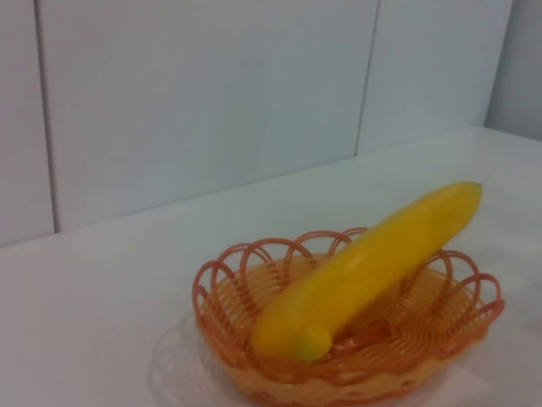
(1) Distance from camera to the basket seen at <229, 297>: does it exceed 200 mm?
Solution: Yep
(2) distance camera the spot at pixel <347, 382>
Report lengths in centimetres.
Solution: Somewhere near 21.5 cm.
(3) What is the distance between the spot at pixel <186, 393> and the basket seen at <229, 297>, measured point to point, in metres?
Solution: 0.055 m or so.
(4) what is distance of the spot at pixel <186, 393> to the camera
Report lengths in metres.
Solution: It's about 0.263 m away.
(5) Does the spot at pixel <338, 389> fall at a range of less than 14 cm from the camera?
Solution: Nope
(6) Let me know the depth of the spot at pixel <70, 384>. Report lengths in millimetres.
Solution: I'd estimate 263 mm.
